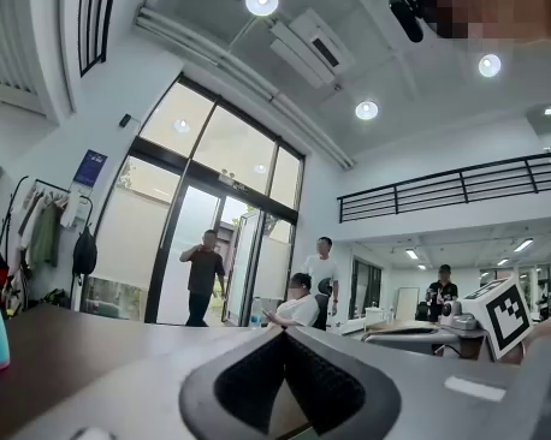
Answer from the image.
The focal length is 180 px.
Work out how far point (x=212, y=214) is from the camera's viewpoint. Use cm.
It's about 300 cm away.
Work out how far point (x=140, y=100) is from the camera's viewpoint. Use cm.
It's about 215 cm away.
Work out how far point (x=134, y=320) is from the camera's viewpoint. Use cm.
It's about 195 cm away.
